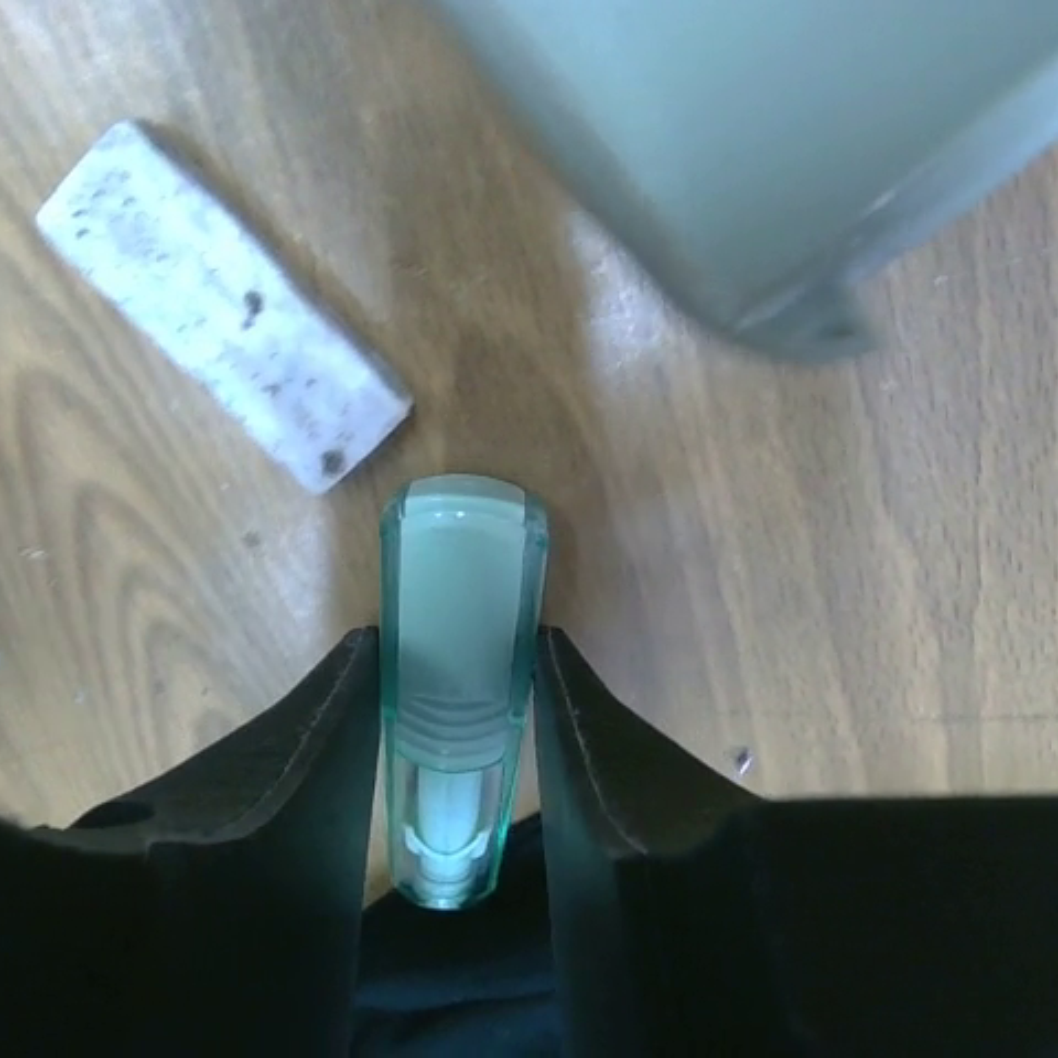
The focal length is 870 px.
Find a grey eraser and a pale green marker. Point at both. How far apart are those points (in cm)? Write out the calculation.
Grey eraser: pixel (221, 298), depth: about 12.0 cm
Pale green marker: pixel (463, 596), depth: about 13.1 cm
Gap in the image plane: about 5.4 cm
Depth gap = 13.1 - 12.0 = 1.1 cm
Distance = sqrt(gap in the image plane^2 + depth gap^2) = sqrt(5.4^2 + 1.1^2) = 5.5 cm
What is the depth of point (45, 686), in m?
0.157
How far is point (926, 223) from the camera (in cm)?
12.8
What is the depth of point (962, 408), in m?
0.139
